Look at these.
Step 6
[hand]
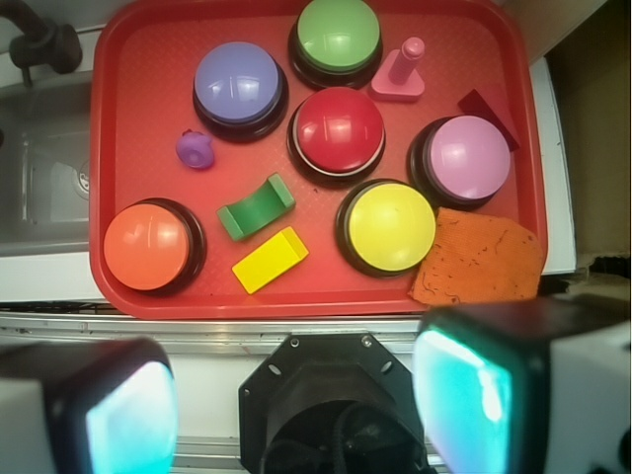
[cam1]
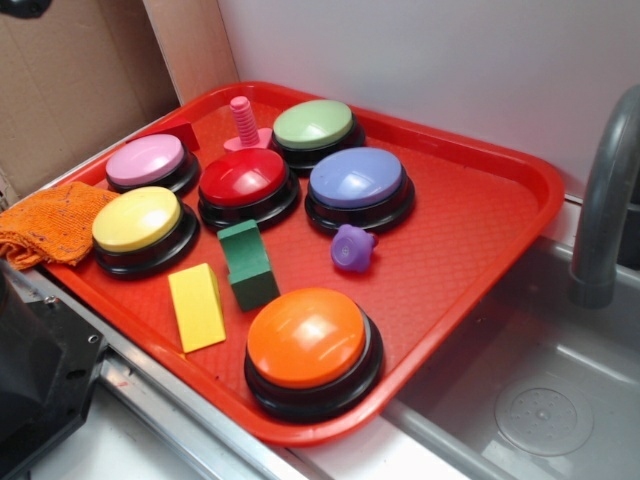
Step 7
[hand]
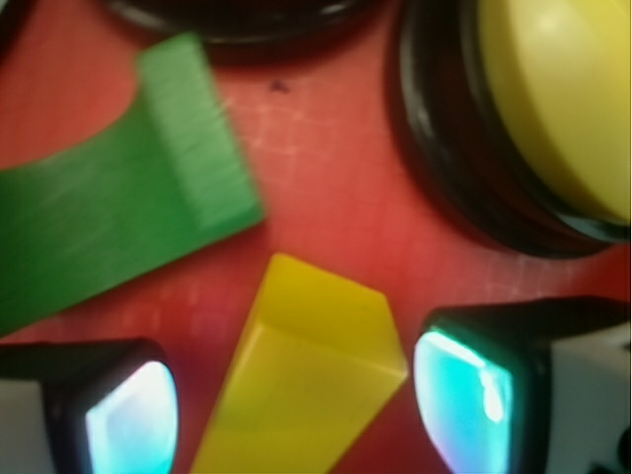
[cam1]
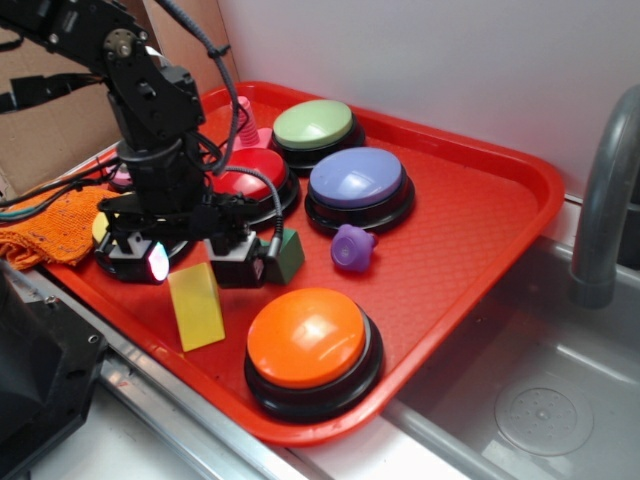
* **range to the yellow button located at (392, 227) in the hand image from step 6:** 256 mm
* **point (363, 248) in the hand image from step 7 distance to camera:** 80 mm
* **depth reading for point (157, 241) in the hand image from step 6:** 255 mm
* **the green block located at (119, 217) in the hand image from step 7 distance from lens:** 68 mm
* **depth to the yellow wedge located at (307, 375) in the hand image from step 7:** 58 mm
